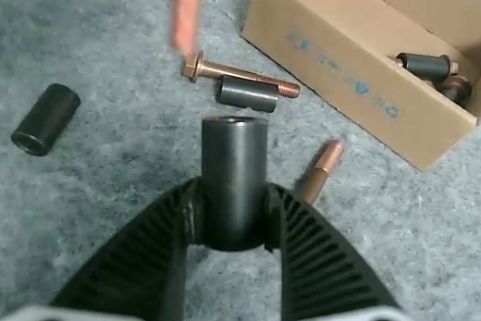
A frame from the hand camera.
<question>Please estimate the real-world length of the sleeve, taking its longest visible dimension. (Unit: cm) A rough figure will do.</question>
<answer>4 centimeters.</answer>
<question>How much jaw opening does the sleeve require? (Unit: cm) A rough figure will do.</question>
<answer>2 centimeters.</answer>
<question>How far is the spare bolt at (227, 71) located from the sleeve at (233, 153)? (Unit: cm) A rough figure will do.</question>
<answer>15 centimeters.</answer>
